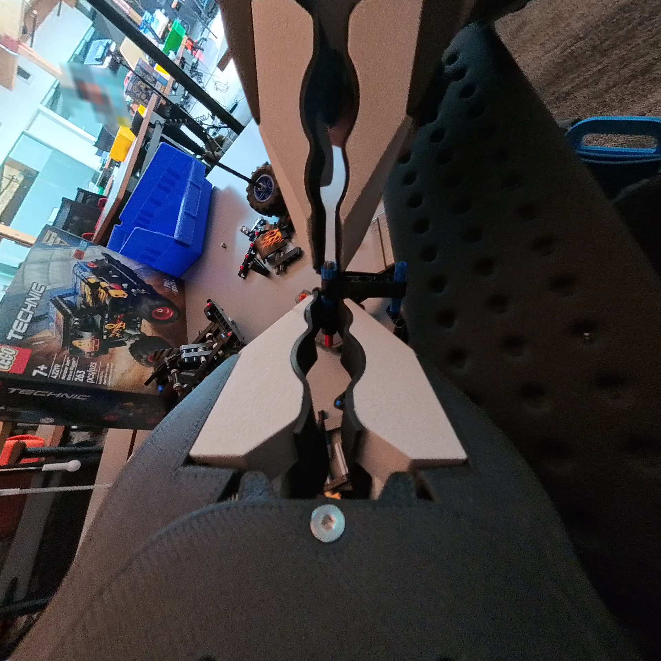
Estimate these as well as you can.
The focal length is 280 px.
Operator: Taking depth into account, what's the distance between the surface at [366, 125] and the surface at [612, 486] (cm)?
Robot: 15.3 cm
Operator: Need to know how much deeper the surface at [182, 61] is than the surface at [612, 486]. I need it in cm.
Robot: 262.9 cm, approximately.
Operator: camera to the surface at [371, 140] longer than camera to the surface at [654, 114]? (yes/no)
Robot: No
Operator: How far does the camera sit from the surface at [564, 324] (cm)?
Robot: Roughly 11.3 cm.
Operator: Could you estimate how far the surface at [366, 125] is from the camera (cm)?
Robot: Somewhere near 10.6 cm.
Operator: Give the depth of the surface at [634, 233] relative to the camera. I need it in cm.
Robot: 17.6 cm from the camera.
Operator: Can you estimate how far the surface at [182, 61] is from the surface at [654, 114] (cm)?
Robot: It comes to 368.8 cm.
